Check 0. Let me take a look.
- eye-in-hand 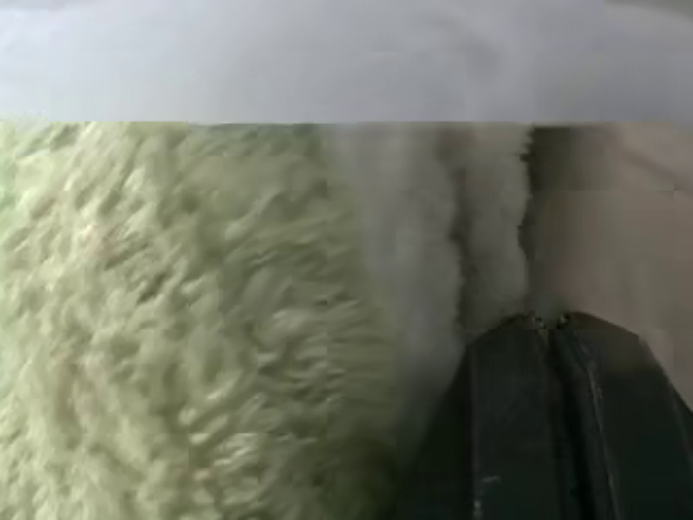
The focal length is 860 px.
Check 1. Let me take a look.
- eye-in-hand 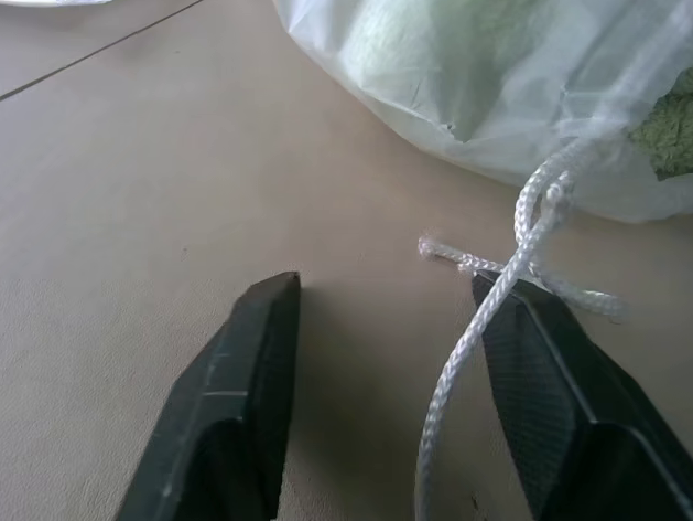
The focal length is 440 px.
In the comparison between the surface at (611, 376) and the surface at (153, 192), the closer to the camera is the surface at (611, 376).
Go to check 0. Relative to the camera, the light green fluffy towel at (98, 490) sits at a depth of 7.4 centimeters.
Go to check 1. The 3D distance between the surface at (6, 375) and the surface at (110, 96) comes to 7.6 centimeters.
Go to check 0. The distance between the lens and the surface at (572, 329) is 7.7 centimeters.
